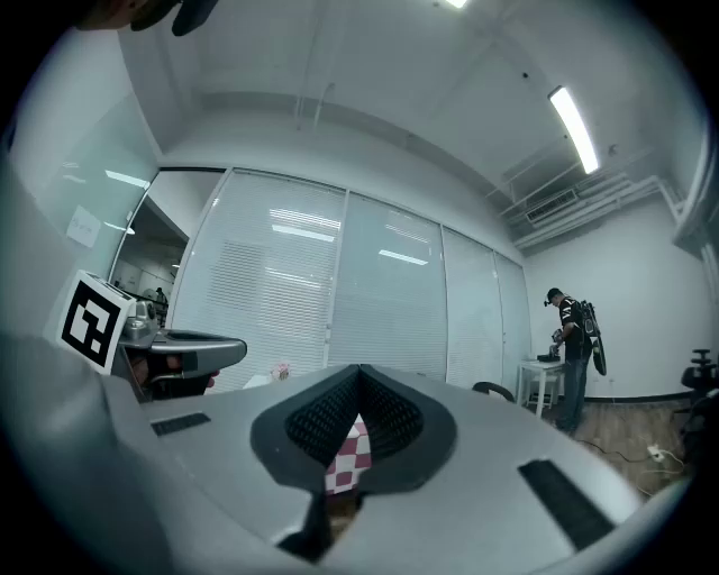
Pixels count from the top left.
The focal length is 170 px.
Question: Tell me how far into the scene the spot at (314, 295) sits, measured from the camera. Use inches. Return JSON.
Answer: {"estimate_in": 46}

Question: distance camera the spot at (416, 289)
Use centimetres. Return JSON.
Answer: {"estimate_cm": 145}

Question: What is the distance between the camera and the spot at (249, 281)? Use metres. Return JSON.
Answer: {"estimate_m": 1.03}

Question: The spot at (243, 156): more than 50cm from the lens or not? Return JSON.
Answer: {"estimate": true}

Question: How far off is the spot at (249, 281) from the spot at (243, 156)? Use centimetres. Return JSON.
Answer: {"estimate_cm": 123}

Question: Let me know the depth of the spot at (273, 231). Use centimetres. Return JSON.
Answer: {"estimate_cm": 116}

